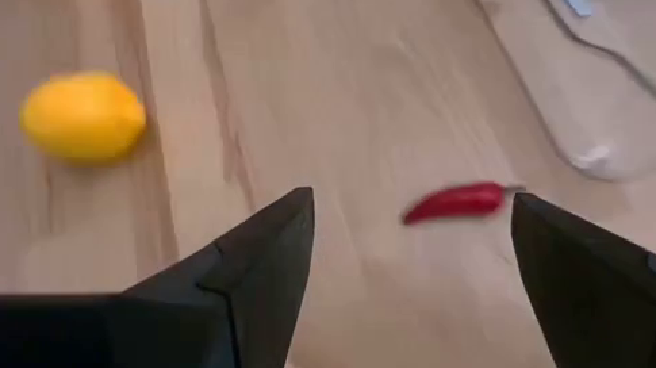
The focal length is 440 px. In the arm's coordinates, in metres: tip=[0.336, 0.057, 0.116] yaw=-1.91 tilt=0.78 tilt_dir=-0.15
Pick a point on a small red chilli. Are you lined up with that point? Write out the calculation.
Small red chilli: at (472, 199)
Going straight down, the gripper lands at: (443, 265)
Gap right in the picture ≈ 0.017 m
Gap up in the picture ≈ 0.032 m
Picture right, in the arm's axes = (cos(yaw), sin(yaw)) = (cos(-1.91), sin(-1.91)) = (-0.333, -0.943)
Picture up, in the arm's axes = (-sin(yaw), cos(yaw)) = (0.943, -0.333)
Move = gap right × picture right + gap up × picture up = 0.017 × (-0.333, -0.943) + 0.032 × (0.943, -0.333) = (0.025, -0.027) m
Target = tip + move = (0.336, 0.057) + (0.025, -0.027) = (0.361, 0.030) m
Length of the move = √(0.025² + (-0.027)²) = 0.037 m
Lined up (within 0.02 m)? 0.037 ≥ 0.02, so no
